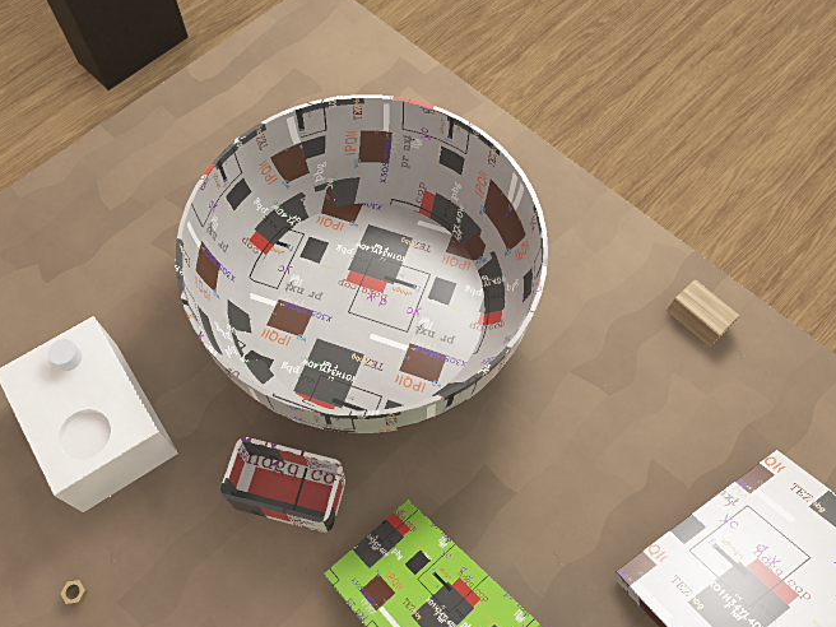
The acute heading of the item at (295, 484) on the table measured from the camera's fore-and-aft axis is 79 degrees.
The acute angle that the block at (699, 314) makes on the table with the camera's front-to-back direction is 45 degrees.
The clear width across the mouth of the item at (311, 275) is 22.4 cm.
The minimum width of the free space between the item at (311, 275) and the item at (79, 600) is 15.2 cm.
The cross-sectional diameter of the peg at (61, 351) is 1.7 cm.
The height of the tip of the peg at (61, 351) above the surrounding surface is 1.1 cm.
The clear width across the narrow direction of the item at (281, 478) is 3.4 cm.
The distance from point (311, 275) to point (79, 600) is 25.8 cm.
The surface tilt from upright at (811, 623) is 66 degrees.
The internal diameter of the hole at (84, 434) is 3.2 cm.
